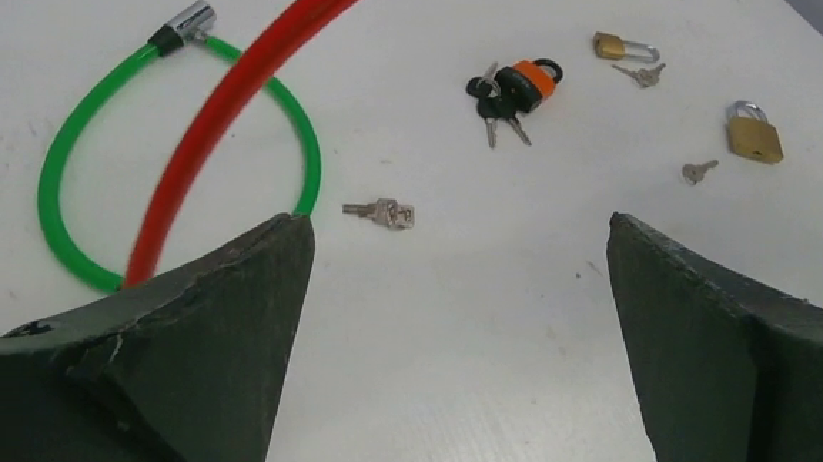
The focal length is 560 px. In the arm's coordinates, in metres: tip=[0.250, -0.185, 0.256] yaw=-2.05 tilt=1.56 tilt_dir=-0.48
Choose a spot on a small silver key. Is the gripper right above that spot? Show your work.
Small silver key: at (394, 216)
Where the gripper would land: (366, 431)
Gap right in the picture ~ 0.004 m
Gap up in the picture ~ 0.145 m
Picture right, in the arm's axes = (cos(yaw), sin(yaw)) = (cos(-2.05), sin(-2.05)) = (-0.461, -0.887)
Picture up, in the arm's axes = (-sin(yaw), cos(yaw)) = (0.887, -0.461)
Move = gap right * picture right + gap up * picture up = 0.004 * (-0.461, -0.887) + 0.145 * (0.887, -0.461) = (0.127, -0.070) m
Goal = tip + move = (0.250, -0.185) + (0.127, -0.070) = (0.377, -0.255) m
Length of the move = sqrt(0.127**2 + (-0.070)**2) = 0.145 m
Lined up (within 0.02 m)? 0.145 >= 0.02, so no
